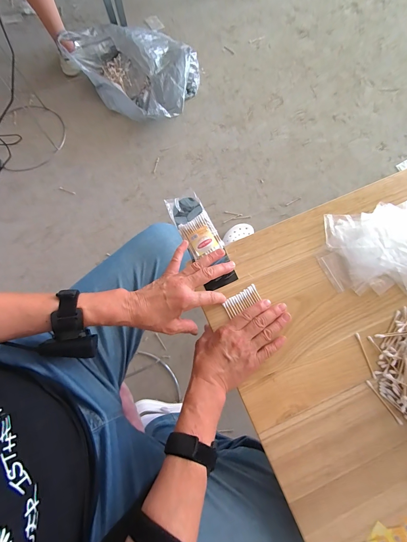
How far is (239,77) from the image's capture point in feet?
3.98

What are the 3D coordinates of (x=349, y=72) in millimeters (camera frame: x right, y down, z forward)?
(700, -954, 1211)

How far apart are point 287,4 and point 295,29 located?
167 mm

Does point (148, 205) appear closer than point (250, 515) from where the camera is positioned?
No

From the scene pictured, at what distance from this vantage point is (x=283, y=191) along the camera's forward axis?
1.06 m

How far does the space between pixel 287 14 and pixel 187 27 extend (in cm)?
52.3

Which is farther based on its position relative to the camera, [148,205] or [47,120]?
[47,120]

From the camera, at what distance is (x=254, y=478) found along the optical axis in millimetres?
422

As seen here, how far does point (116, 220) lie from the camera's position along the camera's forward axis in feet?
3.38

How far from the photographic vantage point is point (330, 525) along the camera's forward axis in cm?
34.6

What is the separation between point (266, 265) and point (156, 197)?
29.03 inches

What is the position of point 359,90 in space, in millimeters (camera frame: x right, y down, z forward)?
(735, -850, 1186)

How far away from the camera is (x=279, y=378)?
396 mm

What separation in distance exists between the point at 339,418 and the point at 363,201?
1.243 feet

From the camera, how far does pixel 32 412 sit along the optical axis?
295 millimetres

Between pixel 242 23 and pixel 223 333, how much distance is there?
5.390 ft

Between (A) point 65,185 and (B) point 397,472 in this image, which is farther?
(A) point 65,185

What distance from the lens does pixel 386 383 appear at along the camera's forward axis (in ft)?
1.27

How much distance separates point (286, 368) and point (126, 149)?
113.5 cm

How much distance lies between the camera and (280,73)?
1213mm

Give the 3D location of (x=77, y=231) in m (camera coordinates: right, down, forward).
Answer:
(-0.507, -0.161, 1.018)

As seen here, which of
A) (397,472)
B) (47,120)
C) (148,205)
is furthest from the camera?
(47,120)

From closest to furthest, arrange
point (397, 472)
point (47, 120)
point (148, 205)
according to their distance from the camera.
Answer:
1. point (397, 472)
2. point (148, 205)
3. point (47, 120)
